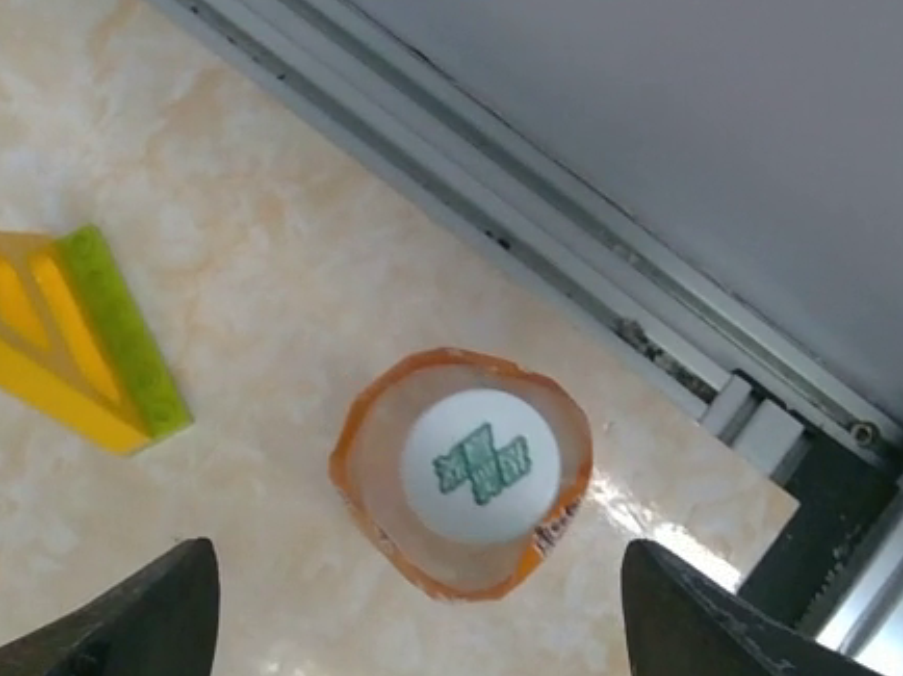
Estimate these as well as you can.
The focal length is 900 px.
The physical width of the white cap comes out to 1.2 inches.
